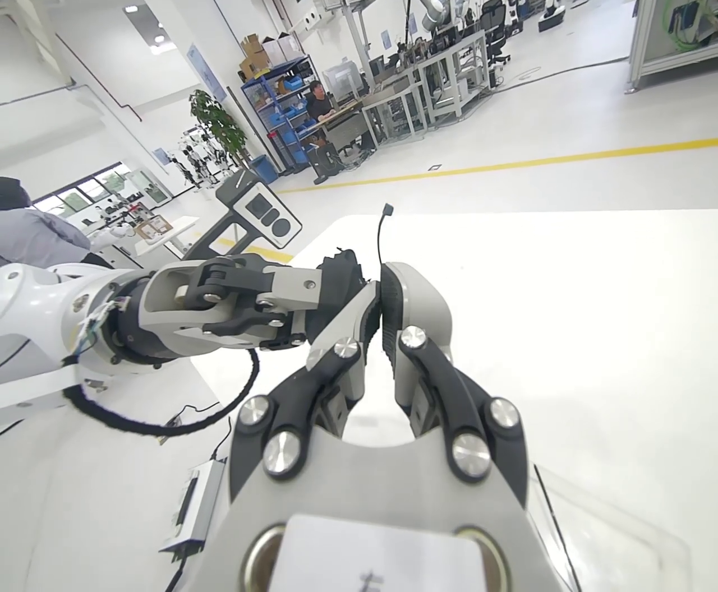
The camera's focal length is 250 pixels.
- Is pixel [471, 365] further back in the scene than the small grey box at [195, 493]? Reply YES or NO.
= NO.
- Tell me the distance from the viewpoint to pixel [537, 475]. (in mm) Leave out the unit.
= 228
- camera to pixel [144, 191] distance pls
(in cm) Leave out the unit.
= 524.1
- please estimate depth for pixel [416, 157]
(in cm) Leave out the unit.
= 309.7
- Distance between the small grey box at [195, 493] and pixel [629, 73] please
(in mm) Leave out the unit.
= 4130
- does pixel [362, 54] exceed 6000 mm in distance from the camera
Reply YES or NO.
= NO.
